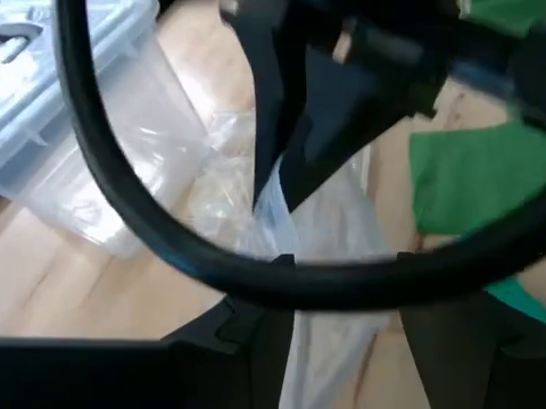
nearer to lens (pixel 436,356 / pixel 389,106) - Pixel 436,356
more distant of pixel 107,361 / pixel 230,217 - Pixel 230,217
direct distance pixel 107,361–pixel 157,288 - 11.4 in
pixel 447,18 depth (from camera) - 3.7 in
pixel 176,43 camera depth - 22.0 in
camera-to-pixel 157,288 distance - 12.2 in
